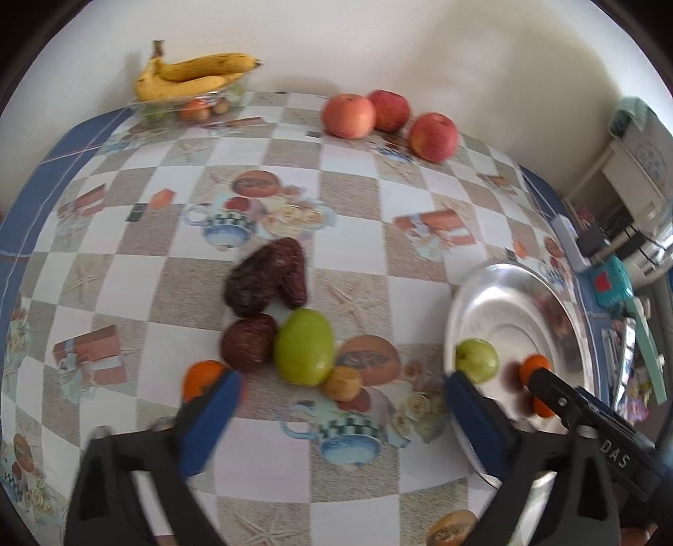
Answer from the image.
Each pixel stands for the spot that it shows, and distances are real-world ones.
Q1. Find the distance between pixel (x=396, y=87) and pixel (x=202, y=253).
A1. Approximately 43 centimeters.

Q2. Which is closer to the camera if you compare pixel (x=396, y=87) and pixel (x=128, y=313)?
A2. Pixel (x=128, y=313) is in front.

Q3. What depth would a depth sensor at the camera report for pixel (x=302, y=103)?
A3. Somewhere near 33 centimeters.

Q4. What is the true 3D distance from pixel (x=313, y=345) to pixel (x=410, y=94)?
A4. Close to 47 centimeters.

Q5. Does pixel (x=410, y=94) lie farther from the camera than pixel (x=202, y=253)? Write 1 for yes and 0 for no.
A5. 1

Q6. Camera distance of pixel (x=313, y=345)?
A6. Maybe 15 centimeters.

